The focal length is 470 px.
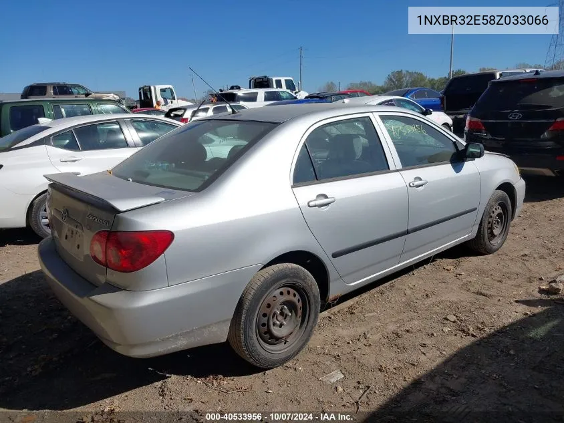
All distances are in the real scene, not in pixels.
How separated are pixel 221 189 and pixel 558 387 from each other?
7.39 ft

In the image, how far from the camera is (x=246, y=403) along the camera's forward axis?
2.68 m

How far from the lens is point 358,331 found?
3.46m

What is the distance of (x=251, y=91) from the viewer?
19.6m

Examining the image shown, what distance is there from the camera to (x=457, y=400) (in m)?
2.64

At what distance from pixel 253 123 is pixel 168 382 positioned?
1.81 metres

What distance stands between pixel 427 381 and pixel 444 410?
0.91 feet

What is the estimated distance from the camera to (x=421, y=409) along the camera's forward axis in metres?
2.60

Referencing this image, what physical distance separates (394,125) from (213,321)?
2.26m

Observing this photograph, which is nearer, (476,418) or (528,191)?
(476,418)

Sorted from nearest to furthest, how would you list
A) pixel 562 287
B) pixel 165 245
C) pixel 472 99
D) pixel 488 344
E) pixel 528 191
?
1. pixel 165 245
2. pixel 488 344
3. pixel 562 287
4. pixel 528 191
5. pixel 472 99

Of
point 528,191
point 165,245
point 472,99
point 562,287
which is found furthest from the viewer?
point 472,99

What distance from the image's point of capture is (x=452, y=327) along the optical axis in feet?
11.3

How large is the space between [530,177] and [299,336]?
7.42 meters

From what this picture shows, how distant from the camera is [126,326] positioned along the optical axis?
94.1 inches

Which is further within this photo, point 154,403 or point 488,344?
point 488,344

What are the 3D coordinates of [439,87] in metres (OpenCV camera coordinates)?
(16.80, -13.27, 50.05)

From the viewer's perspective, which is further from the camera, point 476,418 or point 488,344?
point 488,344

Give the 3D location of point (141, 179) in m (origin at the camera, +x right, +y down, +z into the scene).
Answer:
(-0.95, -0.22, 3.18)

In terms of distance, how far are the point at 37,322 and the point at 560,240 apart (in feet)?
17.3

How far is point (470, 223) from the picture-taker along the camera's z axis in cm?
440

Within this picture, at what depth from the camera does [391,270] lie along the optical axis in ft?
12.3

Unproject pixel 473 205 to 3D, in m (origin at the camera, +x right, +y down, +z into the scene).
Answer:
(1.77, -0.06, 4.32)
